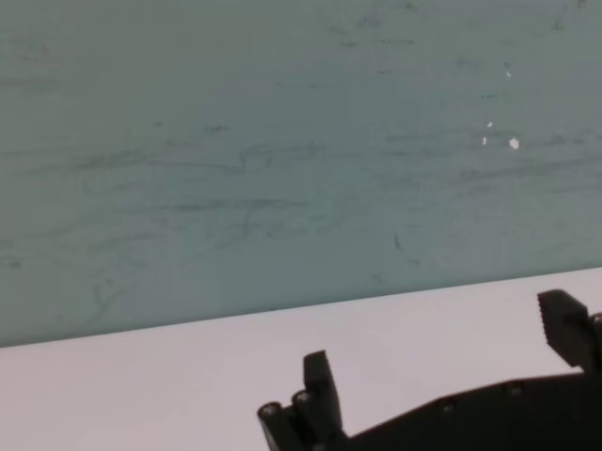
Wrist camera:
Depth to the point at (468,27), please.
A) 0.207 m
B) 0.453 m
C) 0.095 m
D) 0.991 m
B
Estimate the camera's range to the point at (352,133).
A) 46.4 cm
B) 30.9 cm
A
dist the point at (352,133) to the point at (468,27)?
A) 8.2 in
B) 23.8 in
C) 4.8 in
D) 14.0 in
C
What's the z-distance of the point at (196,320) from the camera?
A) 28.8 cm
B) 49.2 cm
B
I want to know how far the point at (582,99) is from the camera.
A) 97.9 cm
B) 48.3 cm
B
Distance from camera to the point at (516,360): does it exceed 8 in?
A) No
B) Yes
B
